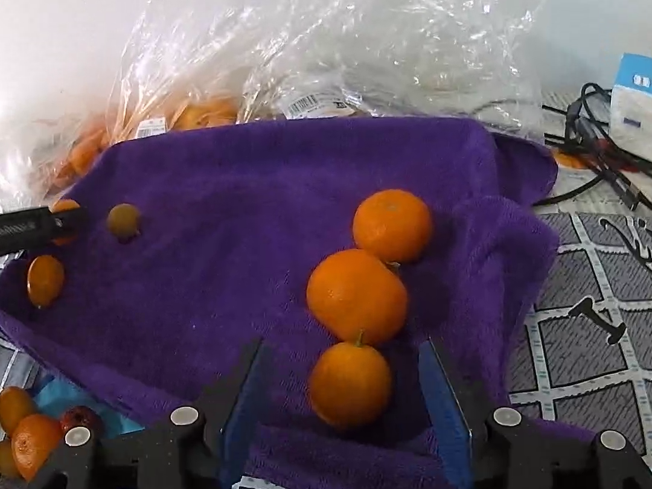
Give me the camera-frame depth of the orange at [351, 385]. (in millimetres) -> roughly 122 mm
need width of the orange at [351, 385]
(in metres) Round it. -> roughly 0.03 m
